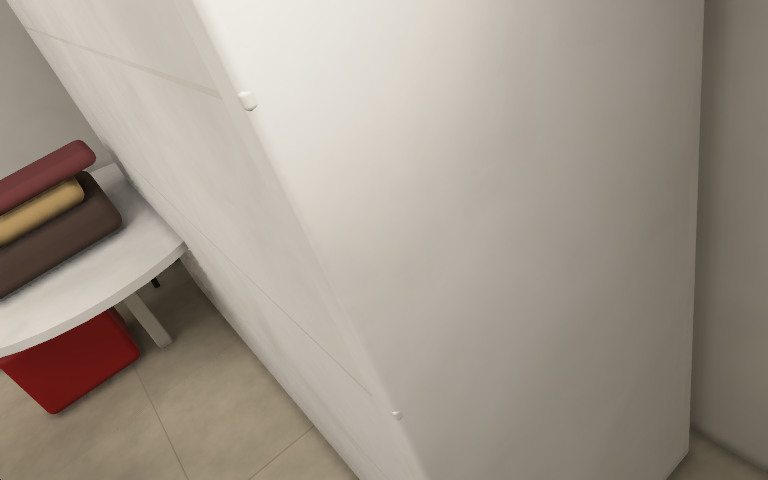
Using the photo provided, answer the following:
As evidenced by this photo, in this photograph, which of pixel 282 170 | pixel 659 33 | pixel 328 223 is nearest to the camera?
pixel 282 170

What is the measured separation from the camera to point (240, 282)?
109.6cm

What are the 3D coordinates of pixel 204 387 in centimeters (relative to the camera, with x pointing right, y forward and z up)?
(-67.5, 204.4, -55.5)

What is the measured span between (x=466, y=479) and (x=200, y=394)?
1.507 m

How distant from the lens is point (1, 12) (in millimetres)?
2127

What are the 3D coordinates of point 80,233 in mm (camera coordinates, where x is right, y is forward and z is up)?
(-984, 1763, 21)

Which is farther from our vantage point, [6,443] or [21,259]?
[6,443]

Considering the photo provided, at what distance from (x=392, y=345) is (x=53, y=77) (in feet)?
7.714

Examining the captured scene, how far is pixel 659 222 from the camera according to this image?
852mm

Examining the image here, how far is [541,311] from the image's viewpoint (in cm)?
73.7

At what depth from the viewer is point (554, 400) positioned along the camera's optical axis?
0.841m

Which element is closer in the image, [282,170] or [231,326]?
[282,170]

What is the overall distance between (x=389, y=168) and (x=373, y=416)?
391 mm

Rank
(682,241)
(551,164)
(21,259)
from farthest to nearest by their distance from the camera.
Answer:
1. (21,259)
2. (682,241)
3. (551,164)

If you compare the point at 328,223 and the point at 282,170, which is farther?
the point at 328,223

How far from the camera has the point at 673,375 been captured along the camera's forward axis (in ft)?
3.617

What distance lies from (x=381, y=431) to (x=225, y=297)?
100.1 centimetres

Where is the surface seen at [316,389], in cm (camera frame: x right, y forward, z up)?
(-13.8, 110.9, -30.5)

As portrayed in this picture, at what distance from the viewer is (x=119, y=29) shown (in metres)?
0.615

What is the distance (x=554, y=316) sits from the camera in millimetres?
760

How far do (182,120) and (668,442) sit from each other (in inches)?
47.58

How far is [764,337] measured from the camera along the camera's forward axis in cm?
104.2

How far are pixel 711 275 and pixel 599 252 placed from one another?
1.435ft
